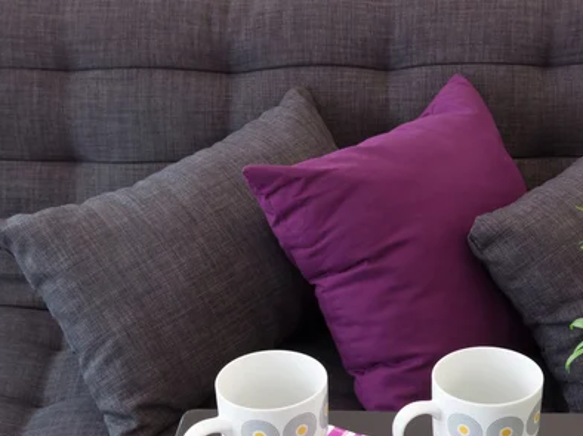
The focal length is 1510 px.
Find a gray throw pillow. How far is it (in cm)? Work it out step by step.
Pixel: (169, 274)
Endpoints: (83, 377), (314, 105)
Span in the image = √((314 - 83)² + (377 - 105)²) = 357 px
Real span ≈ 41.1 cm
Distance = focal length · real span / span in the image = 1510 · 41.1 / 357 = 173.8 cm
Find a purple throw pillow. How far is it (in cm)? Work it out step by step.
Pixel: (401, 241)
Endpoints: (386, 407), (455, 76)
Span in the image = √((455 - 386)² + (407 - 76)²) = 338 px
Real span ≈ 38.9 cm
Distance = focal length · real span / span in the image = 1510 · 38.9 / 338 = 173.8 cm
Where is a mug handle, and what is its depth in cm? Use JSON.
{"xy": [403, 426], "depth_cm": 123.7}
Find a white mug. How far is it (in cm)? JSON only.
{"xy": [480, 423], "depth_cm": 121.2}
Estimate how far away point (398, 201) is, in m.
1.723
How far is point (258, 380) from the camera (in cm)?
130.1
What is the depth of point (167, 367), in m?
1.711
